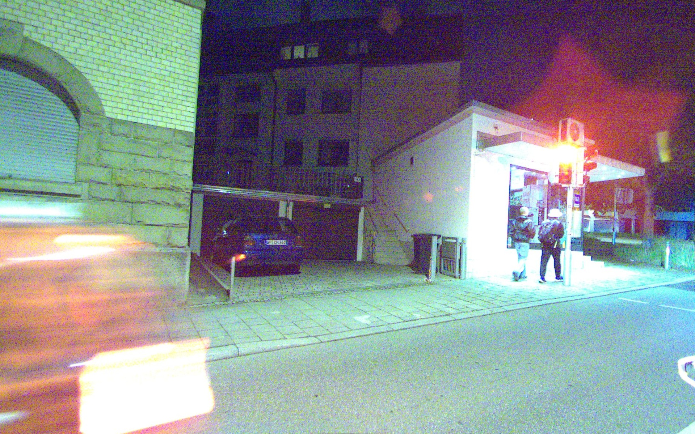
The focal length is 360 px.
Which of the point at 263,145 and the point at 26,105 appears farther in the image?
the point at 263,145

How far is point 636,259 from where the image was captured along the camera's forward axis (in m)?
13.7

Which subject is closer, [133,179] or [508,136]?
[133,179]

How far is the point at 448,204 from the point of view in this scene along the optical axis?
980 centimetres

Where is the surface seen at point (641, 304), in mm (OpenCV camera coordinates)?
(5544, 1555, 6789)

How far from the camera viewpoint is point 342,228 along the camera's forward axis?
13607mm

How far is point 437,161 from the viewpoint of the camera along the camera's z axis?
34.6ft

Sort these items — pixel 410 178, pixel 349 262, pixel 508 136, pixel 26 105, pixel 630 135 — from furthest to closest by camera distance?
pixel 630 135 > pixel 410 178 > pixel 349 262 > pixel 508 136 > pixel 26 105

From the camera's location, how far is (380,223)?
1487 cm

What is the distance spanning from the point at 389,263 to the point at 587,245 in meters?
14.9

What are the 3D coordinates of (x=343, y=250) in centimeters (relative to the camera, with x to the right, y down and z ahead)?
(-25, 112, 1365)

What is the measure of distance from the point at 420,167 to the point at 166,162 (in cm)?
805

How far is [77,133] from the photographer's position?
4.92 meters

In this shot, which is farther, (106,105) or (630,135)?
(630,135)

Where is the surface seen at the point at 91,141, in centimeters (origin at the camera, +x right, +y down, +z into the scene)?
(-364, -105, 501)

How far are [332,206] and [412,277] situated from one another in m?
5.69

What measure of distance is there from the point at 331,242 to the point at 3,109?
9.85m

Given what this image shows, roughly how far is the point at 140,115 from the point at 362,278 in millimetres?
5226

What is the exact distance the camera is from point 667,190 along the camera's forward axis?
35183 mm

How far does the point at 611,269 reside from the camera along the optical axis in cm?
1095

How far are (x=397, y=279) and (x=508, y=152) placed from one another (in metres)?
4.72

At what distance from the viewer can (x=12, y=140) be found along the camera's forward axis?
187 inches

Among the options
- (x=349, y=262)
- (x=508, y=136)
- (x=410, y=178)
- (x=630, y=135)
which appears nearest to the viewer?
(x=508, y=136)
